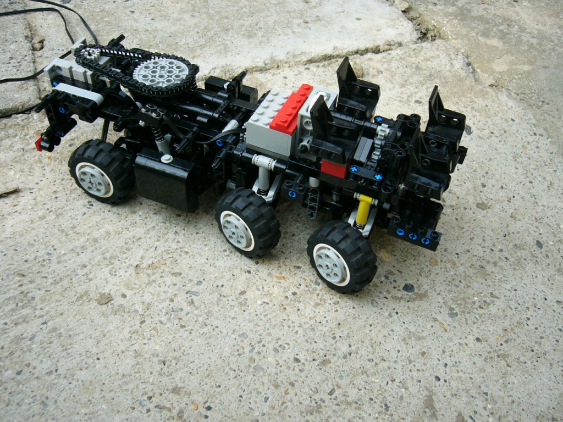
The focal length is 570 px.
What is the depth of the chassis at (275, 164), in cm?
40.8
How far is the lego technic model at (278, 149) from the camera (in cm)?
40.8
